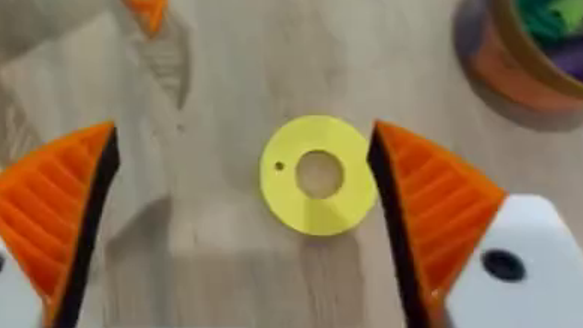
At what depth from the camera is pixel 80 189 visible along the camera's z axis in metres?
0.147

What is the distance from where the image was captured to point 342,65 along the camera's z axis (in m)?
0.439

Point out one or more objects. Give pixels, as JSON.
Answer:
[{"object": "flat yellow ring-shaped disc", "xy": [319, 175]}]

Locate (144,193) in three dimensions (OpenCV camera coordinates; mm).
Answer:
(-110, 23, 402)

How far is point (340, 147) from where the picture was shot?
414mm

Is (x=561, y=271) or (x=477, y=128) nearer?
(x=561, y=271)

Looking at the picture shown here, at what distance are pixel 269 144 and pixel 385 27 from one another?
14.0 cm

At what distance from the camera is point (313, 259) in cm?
41.7

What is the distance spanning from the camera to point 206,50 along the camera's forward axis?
423 mm

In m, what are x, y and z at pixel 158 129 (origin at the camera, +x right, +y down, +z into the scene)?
(-0.102, -0.026, 0.410)

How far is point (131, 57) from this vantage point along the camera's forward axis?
1.353ft

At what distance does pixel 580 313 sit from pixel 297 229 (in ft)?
0.944

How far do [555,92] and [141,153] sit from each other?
290mm

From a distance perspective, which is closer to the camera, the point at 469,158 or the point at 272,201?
the point at 272,201

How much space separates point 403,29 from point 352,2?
0.047 m

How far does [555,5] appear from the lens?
0.416 meters

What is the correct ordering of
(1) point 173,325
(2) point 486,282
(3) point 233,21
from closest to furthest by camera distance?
(2) point 486,282
(1) point 173,325
(3) point 233,21

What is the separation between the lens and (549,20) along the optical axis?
15.96 inches
